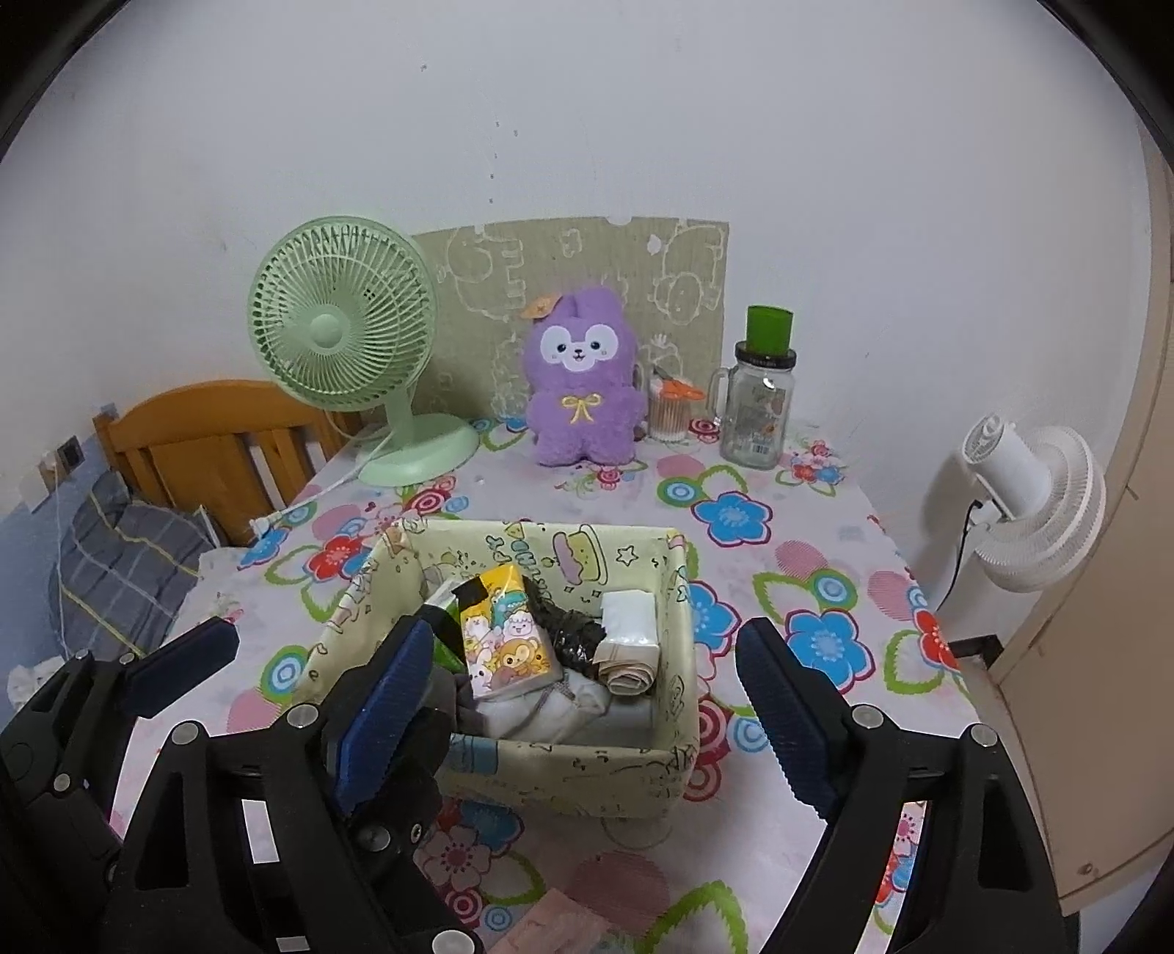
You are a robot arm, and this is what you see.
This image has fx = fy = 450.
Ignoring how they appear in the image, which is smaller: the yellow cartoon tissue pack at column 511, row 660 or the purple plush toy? the yellow cartoon tissue pack
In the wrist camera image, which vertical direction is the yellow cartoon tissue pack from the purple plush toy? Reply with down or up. down
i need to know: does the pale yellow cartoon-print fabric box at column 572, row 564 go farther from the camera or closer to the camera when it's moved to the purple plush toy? farther
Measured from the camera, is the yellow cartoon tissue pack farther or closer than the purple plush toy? closer
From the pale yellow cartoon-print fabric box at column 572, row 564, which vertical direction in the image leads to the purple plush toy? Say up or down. up
